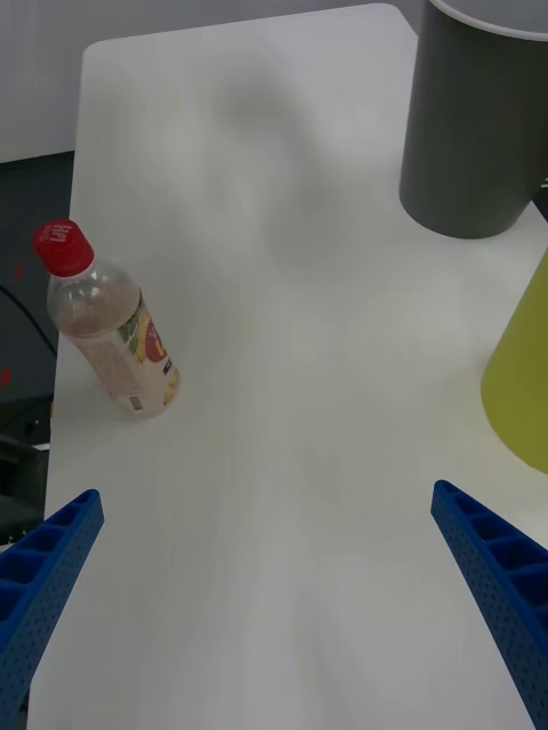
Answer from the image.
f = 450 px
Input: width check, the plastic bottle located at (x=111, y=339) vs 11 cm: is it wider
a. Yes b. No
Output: b
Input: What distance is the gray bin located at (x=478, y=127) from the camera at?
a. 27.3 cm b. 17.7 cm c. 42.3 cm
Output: c
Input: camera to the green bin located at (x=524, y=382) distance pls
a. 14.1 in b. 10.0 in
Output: a
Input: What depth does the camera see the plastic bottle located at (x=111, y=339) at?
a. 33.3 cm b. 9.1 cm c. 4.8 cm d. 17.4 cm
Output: a
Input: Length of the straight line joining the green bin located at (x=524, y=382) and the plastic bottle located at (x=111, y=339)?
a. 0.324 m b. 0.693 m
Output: a
